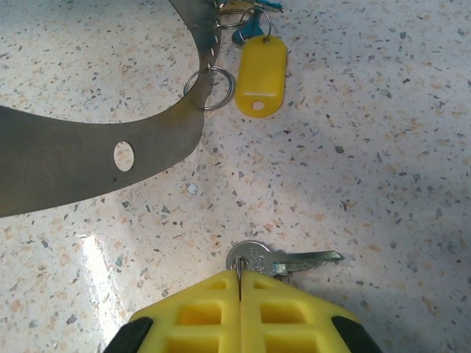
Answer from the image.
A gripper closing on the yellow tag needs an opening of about 2.1 cm.
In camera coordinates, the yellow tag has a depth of 13.2 cm.
